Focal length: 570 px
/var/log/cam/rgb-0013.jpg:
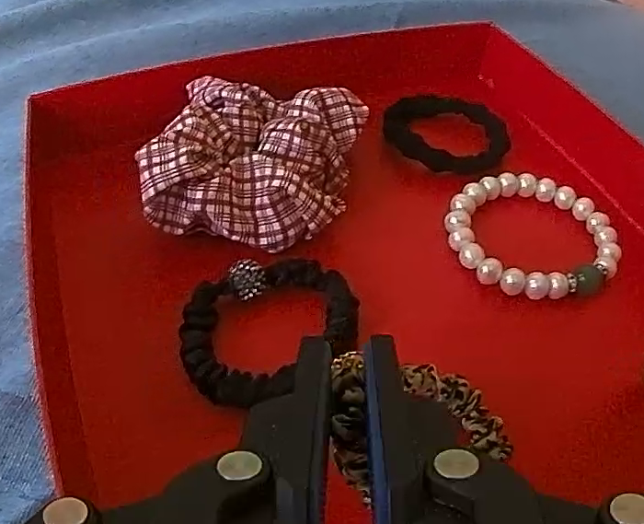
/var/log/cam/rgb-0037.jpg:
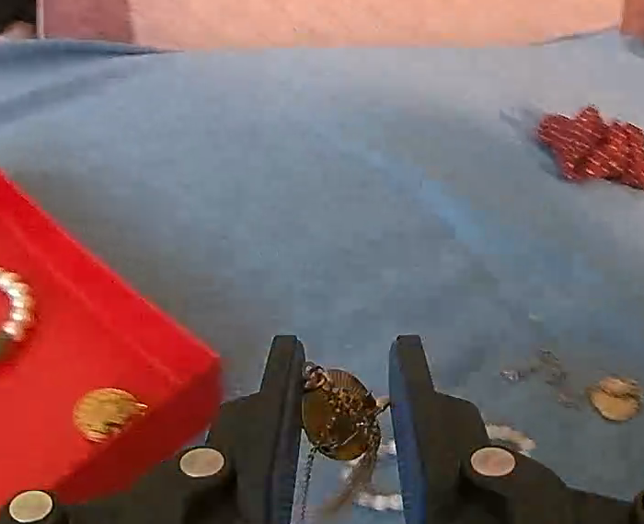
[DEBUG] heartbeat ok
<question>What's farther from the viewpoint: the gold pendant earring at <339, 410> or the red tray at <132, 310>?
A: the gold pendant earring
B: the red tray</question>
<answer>B</answer>
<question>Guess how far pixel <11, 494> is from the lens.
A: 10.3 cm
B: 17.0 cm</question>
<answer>B</answer>
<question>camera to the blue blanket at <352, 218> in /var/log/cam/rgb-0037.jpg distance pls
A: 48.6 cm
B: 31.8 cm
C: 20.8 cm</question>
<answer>B</answer>
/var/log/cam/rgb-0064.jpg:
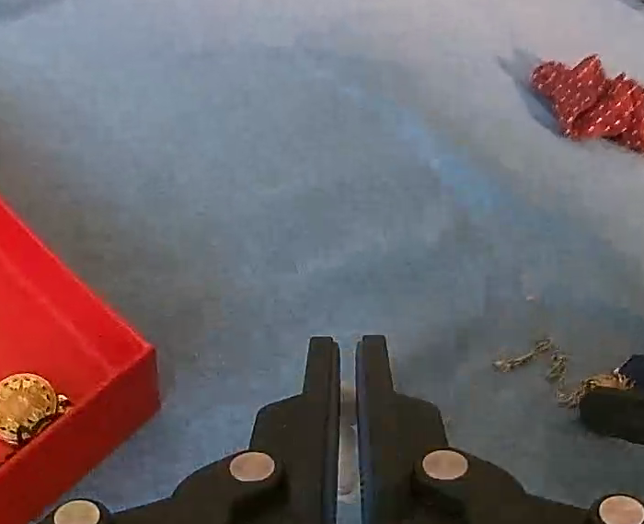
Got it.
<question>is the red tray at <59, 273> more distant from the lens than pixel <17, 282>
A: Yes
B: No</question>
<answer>B</answer>
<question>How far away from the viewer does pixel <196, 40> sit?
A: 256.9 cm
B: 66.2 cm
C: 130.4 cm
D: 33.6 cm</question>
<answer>D</answer>
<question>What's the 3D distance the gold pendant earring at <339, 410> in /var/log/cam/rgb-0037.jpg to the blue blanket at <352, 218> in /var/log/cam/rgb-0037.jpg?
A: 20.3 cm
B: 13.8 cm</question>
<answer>A</answer>
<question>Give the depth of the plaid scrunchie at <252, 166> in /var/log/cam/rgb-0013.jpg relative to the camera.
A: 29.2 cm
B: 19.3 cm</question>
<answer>B</answer>
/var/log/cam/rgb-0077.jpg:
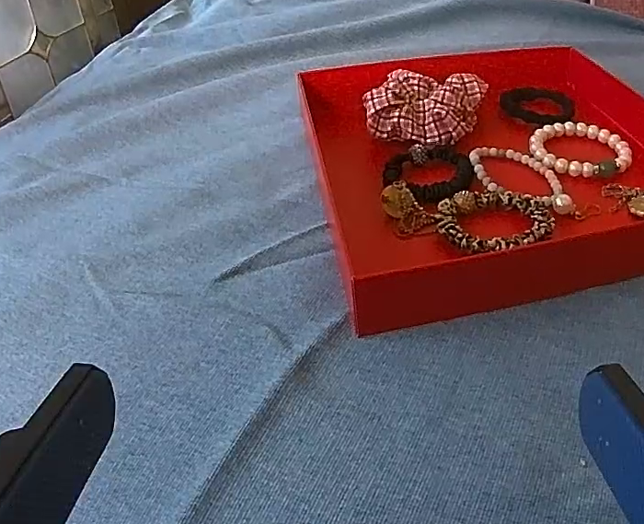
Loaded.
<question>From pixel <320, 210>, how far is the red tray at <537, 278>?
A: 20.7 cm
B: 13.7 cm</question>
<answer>B</answer>
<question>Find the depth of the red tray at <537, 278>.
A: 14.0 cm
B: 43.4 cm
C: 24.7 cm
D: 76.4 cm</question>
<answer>C</answer>
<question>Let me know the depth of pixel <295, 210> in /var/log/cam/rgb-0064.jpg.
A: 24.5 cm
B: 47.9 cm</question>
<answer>A</answer>
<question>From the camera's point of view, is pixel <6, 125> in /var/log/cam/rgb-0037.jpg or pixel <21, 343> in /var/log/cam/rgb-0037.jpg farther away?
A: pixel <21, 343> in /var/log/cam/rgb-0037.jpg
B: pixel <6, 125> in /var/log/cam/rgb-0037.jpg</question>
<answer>B</answer>
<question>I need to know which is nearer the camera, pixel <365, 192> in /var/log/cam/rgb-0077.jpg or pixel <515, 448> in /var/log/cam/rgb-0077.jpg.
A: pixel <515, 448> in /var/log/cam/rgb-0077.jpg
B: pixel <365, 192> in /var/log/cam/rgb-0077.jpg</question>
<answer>A</answer>
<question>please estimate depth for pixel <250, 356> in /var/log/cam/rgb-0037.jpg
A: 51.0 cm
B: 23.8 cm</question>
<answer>B</answer>
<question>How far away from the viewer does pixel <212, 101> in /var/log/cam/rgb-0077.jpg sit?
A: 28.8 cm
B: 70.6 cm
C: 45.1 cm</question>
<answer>C</answer>
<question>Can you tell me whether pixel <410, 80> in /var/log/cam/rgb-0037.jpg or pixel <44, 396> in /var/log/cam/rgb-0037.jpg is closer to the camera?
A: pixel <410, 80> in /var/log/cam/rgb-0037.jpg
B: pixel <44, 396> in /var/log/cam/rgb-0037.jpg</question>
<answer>B</answer>
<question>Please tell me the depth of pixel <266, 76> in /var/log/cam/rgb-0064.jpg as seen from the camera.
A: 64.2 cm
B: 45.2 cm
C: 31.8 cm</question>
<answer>C</answer>
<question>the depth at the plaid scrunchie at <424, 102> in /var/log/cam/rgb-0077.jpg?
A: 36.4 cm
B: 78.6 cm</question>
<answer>A</answer>
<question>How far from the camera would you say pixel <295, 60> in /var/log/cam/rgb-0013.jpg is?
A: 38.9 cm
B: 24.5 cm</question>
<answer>B</answer>
